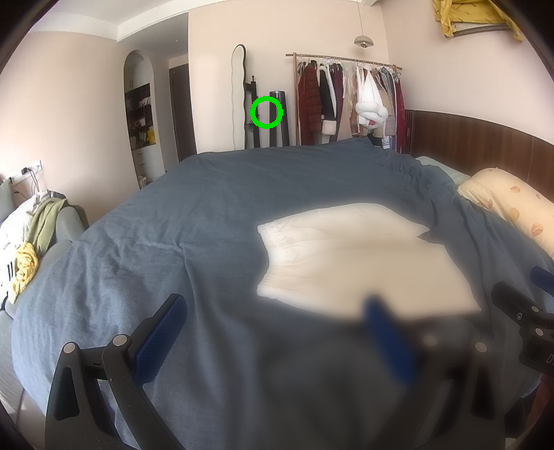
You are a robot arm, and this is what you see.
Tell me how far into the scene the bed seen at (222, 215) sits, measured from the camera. About 0.62 m.
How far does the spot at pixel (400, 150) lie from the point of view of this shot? About 1.61 m.
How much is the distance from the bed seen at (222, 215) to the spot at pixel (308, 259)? About 0.33 m.
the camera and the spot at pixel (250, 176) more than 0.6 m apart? Yes.
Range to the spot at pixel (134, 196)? About 0.87 m.
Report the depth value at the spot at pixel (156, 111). About 2.74 m.
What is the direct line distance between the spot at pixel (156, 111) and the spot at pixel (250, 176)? About 3.19 m.
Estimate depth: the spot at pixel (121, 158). About 2.08 m.
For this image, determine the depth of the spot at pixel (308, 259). About 0.41 m.
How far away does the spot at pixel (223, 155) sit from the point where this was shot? About 1.44 m.
